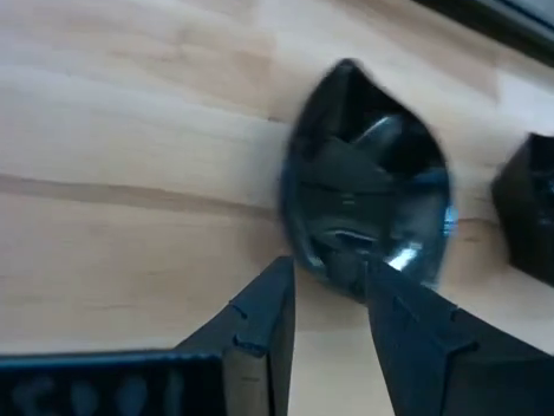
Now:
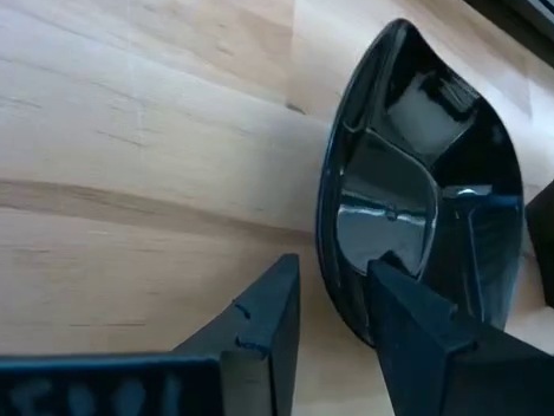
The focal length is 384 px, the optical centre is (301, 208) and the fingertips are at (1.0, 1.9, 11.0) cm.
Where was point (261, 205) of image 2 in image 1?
[248, 191]
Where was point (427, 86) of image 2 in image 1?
[370, 106]
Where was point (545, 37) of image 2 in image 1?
[513, 31]
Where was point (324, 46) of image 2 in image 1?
[298, 70]
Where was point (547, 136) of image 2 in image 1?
[515, 118]
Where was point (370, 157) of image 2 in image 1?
[328, 158]
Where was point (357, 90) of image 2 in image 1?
[310, 112]
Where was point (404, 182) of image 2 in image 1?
[356, 172]
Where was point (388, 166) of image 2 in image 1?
[343, 162]
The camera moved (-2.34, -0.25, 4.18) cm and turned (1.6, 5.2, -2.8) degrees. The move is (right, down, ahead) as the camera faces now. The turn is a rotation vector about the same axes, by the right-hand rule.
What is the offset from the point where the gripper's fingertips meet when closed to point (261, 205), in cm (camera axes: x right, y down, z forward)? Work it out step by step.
Match in image 1: (248, 191)
Lens distortion: small
Without the rotation = (248, 191) rotated by (-1.6, -5.2, 2.8) degrees = (213, 198)
Parallax in x = 213 - 261 = -48 px
Pixels from centre = 213 - 301 = -88 px
Depth = (focal length × move right - pixels from centre × move ahead) / parallax = (384 × (-2.34) - (-88) × 4.18) / (-48) = (-898.56 - (-367.84)) / (-48) = -530.72 / (-48) = 11.1 cm
Right of the camera = (x - centre x) × depth / focal length = (261 - 301) × 11.1 / 384 = -1.2 cm
Down from the camera = (y - centre y) × depth / focal length = (205 - 208) × 11.1 / 384 = -0.1 cm
From the fingertips = (right, down, depth) - fingertips = (-1.2, -0.1, 11.1) - (1.0, 1.9, 11.0) = (-2.2, -2.0, 0.1) cm
Would closing now pinch that exact spot? no
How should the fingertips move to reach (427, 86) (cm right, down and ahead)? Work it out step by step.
Match in image 1: (370, 106)
Lens distortion: small
Without the rotation = (370, 106) rotated by (-1.6, -5.2, 2.8) degrees = (339, 121)
Parallax in x = 339 - 427 = -88 px
Pixels from centre = 339 - 301 = 38 px
Depth = (focal length × move right - pixels from centre × move ahead) / parallax = (384 × (-2.34) - 38 × 4.18) / (-88) = (-898.56 - 158.84) / (-88) = -1057.4 / (-88) = 12.0 cm
Right of the camera = (x - centre x) × depth / focal length = (427 - 301) × 12.0 / 384 = 3.9 cm
Down from the camera = (y - centre y) × depth / focal length = (86 - 208) × 12.0 / 384 = -3.8 cm
From the fingertips = (right, down, depth) - fingertips = (3.9, -3.8, 12.0) - (1.0, 1.9, 11.0) = (2.9, -5.7, 1.0) cm
Would closing now pinch that exact spot? no
